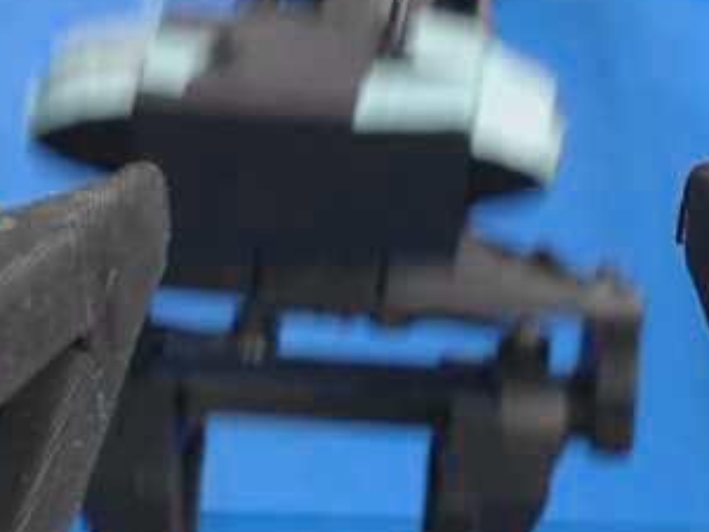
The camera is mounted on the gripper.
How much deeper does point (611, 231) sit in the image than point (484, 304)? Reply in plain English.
Compared with point (484, 304), point (611, 231) is farther from the lens by 11.0 inches.
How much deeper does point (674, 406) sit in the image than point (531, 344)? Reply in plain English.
Compared with point (531, 344), point (674, 406) is farther from the lens by 8.8 inches.
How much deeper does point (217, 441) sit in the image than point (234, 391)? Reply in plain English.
Compared with point (234, 391), point (217, 441) is farther from the lens by 8.5 inches.
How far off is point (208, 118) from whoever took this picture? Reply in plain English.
From the look of it, point (208, 118) is 10.2 inches from the camera.
